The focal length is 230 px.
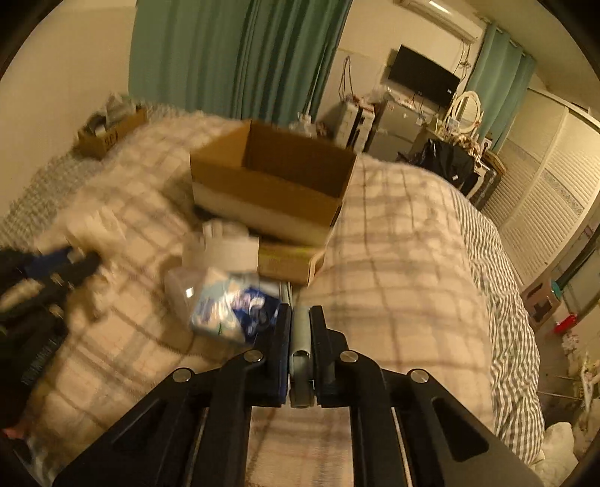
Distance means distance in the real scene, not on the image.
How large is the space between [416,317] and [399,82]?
2.459 meters

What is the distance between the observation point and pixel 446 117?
5.762ft

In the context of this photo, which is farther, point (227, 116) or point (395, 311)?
point (227, 116)

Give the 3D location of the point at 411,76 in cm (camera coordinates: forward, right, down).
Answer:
(159.7, 110.0, -173.9)

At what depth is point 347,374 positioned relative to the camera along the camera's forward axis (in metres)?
0.066

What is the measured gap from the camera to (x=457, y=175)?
1.195 m

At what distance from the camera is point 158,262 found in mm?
224

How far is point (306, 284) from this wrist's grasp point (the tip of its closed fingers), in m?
0.128

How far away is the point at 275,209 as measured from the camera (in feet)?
0.961

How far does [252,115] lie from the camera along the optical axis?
7.115ft

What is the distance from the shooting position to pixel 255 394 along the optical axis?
5.9cm

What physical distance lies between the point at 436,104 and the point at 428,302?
101.71 inches

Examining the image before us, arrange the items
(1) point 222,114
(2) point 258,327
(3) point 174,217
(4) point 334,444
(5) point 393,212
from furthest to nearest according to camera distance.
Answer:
(1) point 222,114 → (5) point 393,212 → (3) point 174,217 → (2) point 258,327 → (4) point 334,444

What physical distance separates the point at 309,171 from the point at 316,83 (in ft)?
7.012

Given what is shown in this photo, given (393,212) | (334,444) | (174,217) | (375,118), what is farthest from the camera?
(375,118)

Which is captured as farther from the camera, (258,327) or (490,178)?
(490,178)

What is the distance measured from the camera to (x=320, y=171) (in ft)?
1.413

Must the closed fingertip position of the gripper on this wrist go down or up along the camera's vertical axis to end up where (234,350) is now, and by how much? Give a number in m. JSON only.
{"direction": "down", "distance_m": 0.050}

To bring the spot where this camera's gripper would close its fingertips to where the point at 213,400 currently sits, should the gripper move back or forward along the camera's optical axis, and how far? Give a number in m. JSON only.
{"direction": "back", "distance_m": 0.080}

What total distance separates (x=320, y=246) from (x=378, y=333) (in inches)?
6.55

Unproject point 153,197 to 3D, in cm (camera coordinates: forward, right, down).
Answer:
(28.8, -21.9, -8.0)

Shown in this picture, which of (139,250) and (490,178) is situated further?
(490,178)

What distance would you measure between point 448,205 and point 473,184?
86.93 inches

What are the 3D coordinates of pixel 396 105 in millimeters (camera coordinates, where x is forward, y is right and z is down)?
(1614, 855, -1291)

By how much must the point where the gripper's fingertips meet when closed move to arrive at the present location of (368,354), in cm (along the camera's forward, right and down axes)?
(3.3, 5.2, 4.4)

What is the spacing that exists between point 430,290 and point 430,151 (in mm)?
1433

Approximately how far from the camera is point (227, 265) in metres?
0.201
